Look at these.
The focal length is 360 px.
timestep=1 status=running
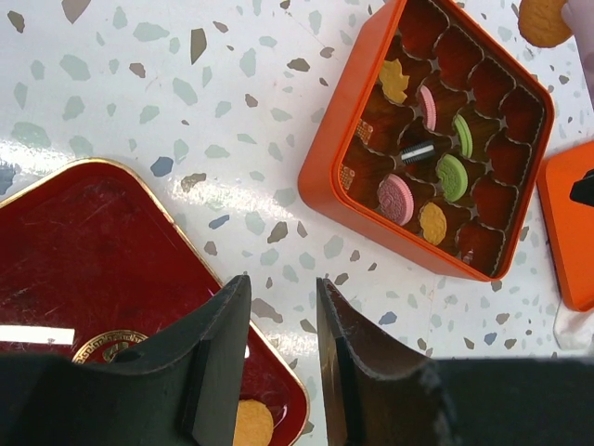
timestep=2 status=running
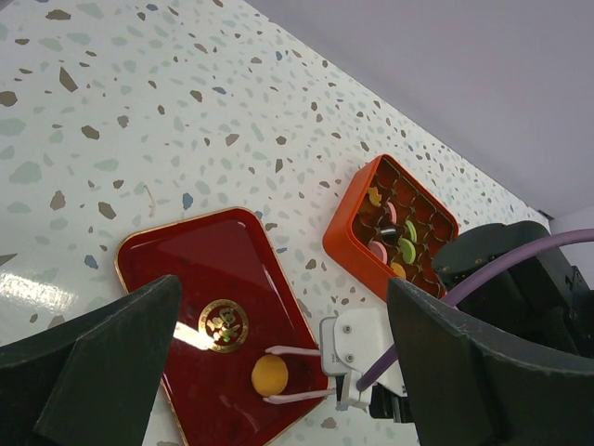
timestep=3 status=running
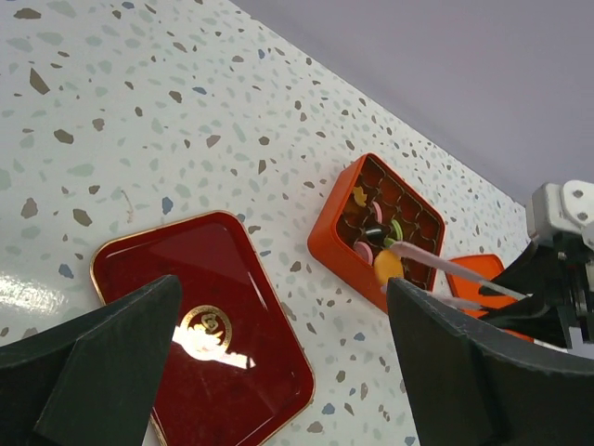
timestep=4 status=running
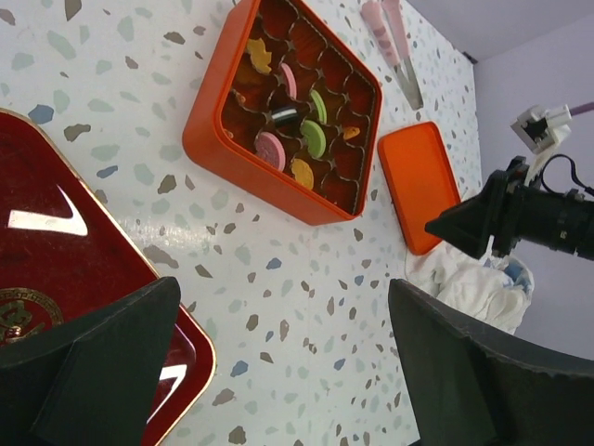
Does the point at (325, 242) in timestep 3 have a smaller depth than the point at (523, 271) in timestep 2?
no

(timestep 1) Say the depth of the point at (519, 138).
330 millimetres

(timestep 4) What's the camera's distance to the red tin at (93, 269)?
253 millimetres

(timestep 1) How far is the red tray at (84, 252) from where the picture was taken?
224 millimetres

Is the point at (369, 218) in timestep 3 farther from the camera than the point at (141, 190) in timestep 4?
yes

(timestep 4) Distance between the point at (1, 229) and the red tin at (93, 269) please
58 millimetres

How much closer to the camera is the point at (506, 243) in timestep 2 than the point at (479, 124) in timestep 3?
556 millimetres

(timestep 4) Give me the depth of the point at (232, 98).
306 millimetres

